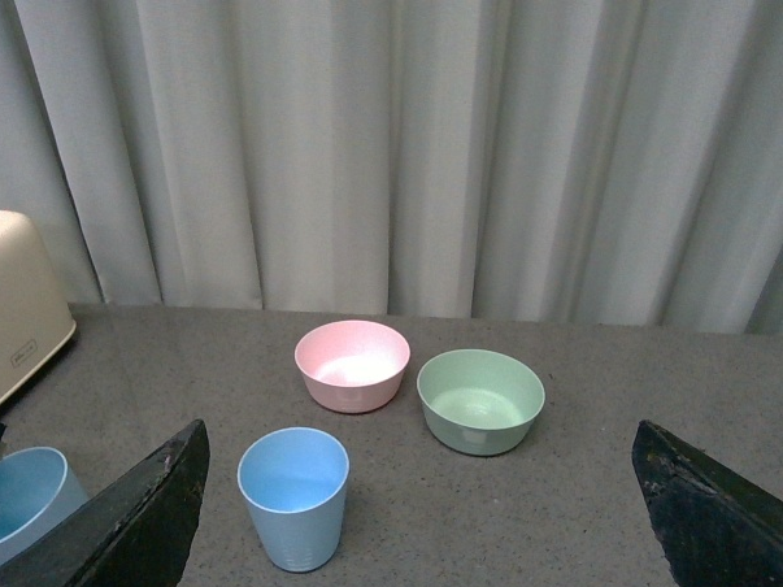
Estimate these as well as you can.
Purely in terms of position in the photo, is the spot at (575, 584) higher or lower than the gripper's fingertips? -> The spot at (575, 584) is lower in the photo.
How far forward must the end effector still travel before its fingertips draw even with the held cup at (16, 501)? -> I'd say 17.1 centimeters.
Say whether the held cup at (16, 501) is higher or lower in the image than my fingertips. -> The held cup at (16, 501) is lower in the image.
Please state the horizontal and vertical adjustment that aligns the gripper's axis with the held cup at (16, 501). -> Roughly 25.7 centimeters to the left and 22.4 centimeters down.
